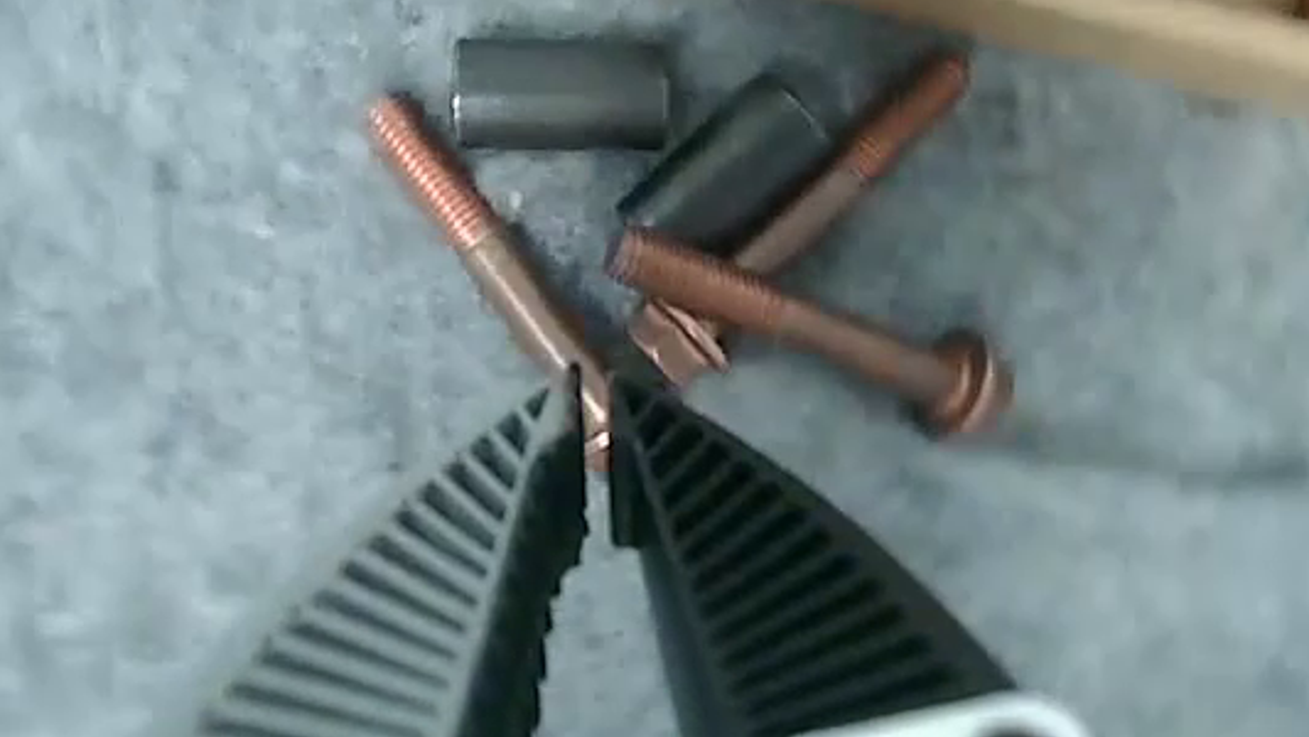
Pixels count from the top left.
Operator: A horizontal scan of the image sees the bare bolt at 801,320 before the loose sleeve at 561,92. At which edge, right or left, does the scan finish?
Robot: left
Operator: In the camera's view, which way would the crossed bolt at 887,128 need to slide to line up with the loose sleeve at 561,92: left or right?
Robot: left
